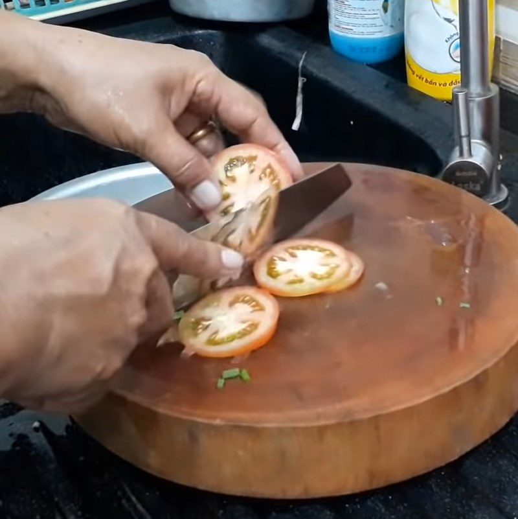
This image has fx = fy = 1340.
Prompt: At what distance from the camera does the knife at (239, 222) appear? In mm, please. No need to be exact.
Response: 832 mm.

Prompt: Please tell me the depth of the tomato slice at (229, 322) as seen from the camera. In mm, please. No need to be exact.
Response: 786 mm.

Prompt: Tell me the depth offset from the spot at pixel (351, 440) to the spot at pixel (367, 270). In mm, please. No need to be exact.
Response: 120 mm.

